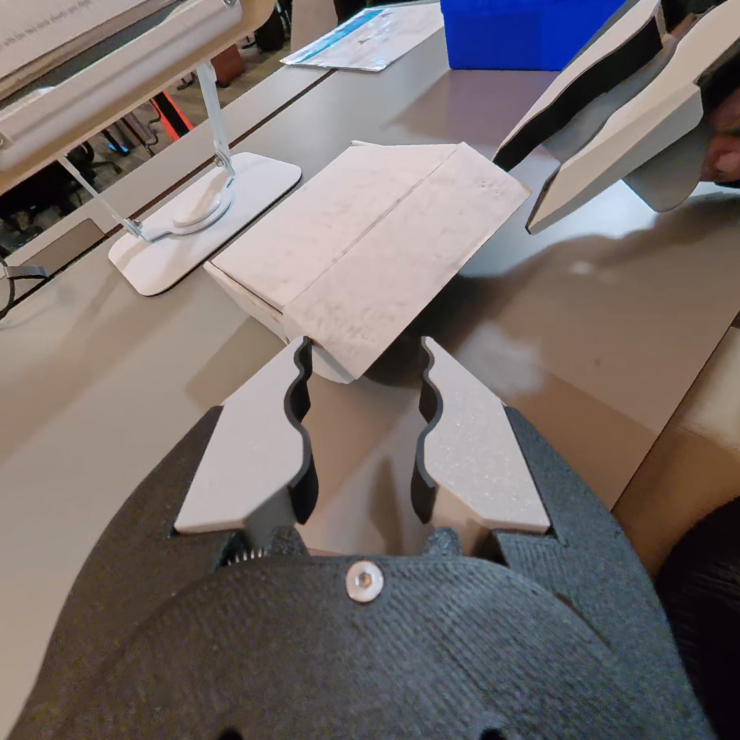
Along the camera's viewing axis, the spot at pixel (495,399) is 10 cm out.
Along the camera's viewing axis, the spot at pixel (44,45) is 19 cm out.
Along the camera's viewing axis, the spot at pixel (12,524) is 22 cm out.
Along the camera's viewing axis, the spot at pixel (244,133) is 48 cm out.
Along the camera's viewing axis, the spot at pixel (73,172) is 25 cm out.
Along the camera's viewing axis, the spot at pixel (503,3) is 31 cm out.
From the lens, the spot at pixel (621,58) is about 15 cm away.
